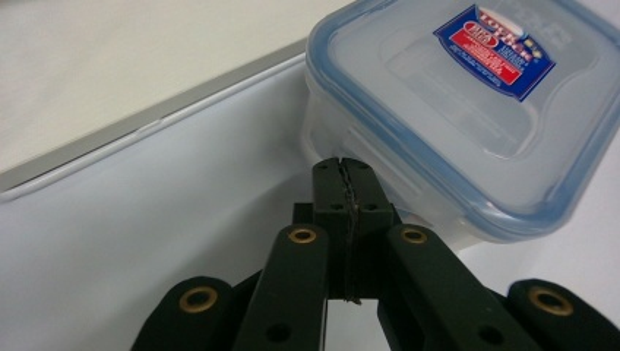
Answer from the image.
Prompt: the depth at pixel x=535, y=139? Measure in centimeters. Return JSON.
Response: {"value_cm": 9.5}

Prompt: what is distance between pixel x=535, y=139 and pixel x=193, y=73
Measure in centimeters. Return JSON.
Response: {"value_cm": 12.4}

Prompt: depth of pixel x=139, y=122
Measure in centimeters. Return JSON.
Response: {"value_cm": 12.0}

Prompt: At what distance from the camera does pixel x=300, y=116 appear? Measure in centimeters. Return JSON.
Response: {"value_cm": 14.6}

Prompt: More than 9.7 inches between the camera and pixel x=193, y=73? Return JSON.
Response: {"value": false}

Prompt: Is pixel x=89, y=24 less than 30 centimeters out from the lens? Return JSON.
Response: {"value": true}

